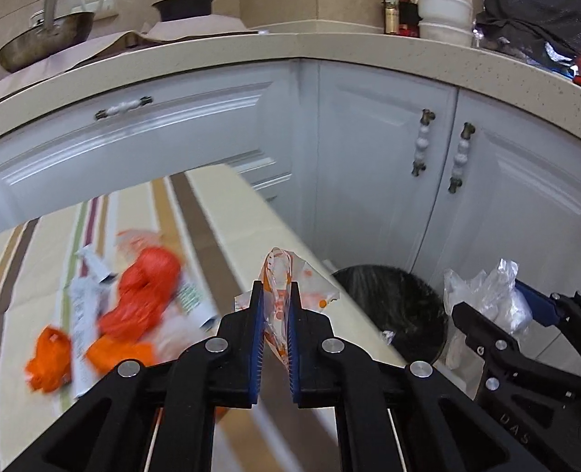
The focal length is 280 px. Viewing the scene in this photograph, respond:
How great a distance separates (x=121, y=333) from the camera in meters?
0.182

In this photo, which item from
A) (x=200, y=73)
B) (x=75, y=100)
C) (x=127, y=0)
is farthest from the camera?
(x=127, y=0)

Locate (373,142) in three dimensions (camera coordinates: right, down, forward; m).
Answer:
(0.169, -0.187, 0.533)

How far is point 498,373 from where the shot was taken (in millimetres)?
94

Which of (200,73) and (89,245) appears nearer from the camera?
(89,245)

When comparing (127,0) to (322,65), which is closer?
(322,65)

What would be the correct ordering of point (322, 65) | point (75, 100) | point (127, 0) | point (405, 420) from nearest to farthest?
point (405, 420) → point (75, 100) → point (322, 65) → point (127, 0)

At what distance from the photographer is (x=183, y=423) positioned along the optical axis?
0.048 m

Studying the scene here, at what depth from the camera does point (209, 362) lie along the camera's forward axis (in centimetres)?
7.0

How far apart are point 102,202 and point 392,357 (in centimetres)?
44.6

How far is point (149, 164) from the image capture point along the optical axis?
0.531 m

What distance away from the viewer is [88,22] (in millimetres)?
438

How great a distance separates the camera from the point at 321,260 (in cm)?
90.5

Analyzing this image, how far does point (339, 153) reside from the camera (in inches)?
25.10

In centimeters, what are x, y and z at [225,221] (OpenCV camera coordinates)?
(-7.7, -1.7, 33.2)

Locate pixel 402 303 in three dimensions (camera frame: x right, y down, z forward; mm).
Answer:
(242, 148, 569)

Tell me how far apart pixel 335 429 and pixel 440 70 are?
0.444 metres

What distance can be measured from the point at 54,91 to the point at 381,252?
76.0 cm

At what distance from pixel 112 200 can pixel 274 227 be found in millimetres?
270

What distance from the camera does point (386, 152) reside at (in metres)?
0.514

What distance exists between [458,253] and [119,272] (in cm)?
52.6

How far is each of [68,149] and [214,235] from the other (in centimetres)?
39.3

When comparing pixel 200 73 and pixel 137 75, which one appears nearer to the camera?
pixel 137 75
